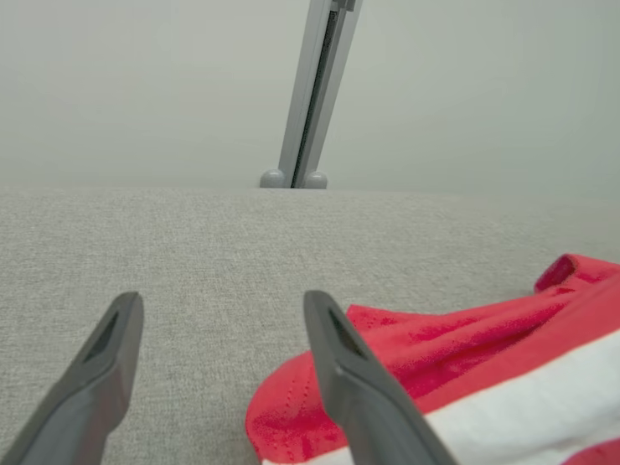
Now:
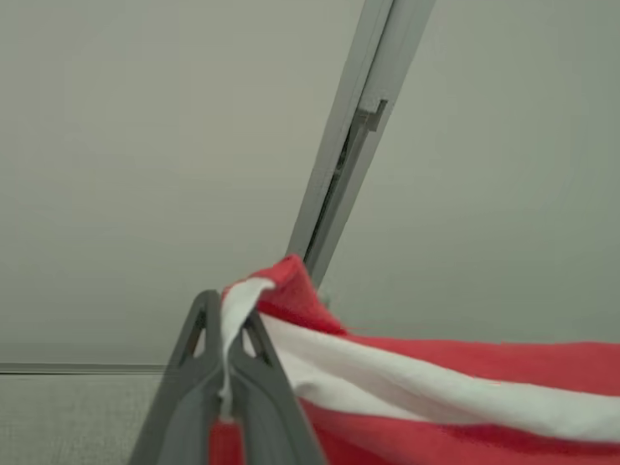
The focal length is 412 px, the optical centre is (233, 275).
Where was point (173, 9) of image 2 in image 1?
out of view
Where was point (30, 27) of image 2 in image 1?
out of view
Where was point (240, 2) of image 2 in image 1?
out of view
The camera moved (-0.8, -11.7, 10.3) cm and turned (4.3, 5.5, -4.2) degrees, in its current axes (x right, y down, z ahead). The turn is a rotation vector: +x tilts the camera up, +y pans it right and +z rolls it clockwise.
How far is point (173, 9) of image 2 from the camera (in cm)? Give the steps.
Same point in image 1: out of view, so can't triangulate
Depth by eye ≈ 30.3 cm
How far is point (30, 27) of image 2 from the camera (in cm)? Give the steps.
Same point in image 1: out of view, so can't triangulate
Depth by eye ≈ 29.0 cm
